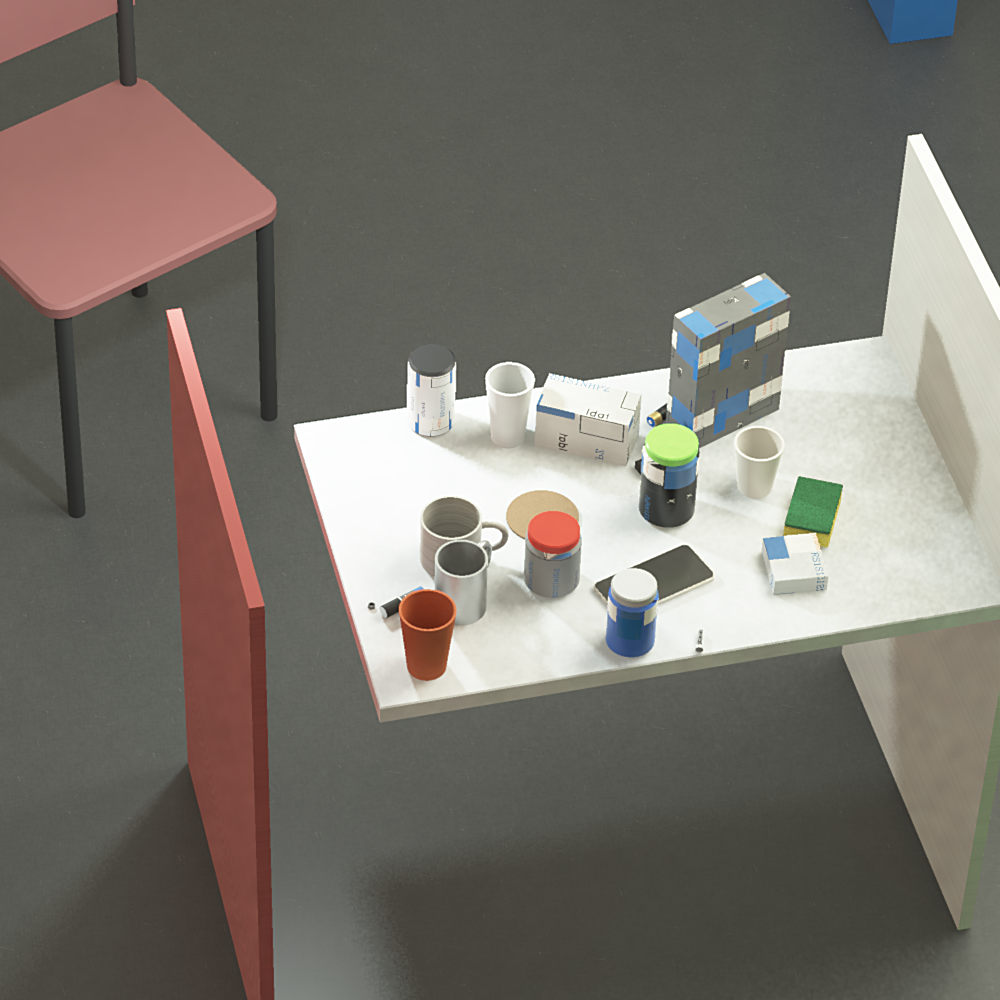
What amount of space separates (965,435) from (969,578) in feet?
0.66

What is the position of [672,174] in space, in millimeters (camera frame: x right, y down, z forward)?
(307, -578, 6902)

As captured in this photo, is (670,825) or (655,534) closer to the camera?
(655,534)

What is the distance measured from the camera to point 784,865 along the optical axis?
5.78 meters

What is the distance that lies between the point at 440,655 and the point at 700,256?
6.058 ft

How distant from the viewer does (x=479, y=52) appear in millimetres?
7134

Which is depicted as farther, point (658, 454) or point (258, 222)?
point (258, 222)

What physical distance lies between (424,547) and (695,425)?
0.44 metres

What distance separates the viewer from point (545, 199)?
22.456 feet

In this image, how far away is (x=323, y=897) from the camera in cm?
571.2

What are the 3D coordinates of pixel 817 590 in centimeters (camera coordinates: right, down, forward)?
(42.8, 12.2, 522.9)

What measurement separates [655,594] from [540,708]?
0.95 meters

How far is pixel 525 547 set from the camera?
5.18 m

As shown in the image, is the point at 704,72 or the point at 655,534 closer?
the point at 655,534

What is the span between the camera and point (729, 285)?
21.966 feet

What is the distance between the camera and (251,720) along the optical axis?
16.433 feet

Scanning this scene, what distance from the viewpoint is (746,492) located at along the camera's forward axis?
5349 mm

